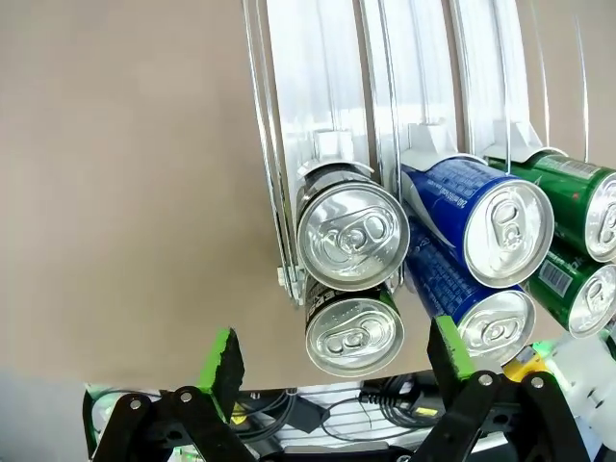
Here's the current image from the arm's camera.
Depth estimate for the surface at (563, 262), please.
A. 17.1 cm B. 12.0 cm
A.
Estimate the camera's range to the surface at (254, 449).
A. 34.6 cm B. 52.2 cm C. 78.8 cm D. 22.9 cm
B.
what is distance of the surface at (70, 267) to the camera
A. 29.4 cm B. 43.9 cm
A.
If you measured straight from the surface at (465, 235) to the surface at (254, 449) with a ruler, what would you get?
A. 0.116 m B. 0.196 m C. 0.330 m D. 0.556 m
D.
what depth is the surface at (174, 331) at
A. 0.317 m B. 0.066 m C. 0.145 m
A.
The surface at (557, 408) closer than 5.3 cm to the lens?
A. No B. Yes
A.
